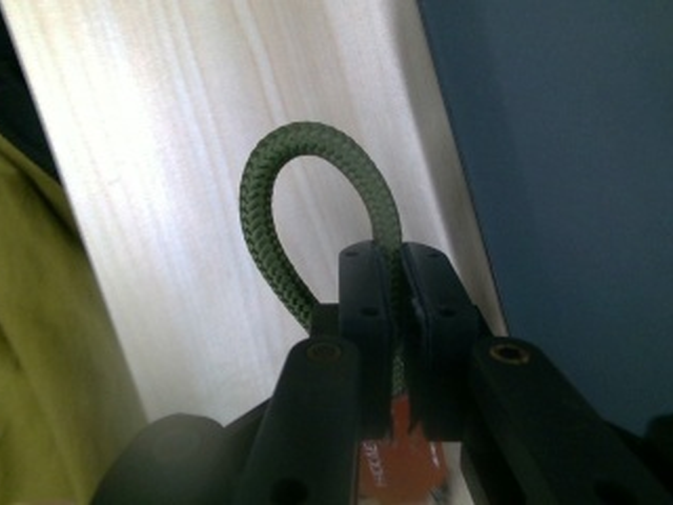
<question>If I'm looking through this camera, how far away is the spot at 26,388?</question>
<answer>21.9 cm</answer>
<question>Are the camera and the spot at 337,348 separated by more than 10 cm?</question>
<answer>no</answer>
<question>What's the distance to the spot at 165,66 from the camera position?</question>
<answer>15.2 cm</answer>
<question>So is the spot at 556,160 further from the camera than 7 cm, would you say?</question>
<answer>yes</answer>
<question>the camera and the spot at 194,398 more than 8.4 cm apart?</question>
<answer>yes</answer>
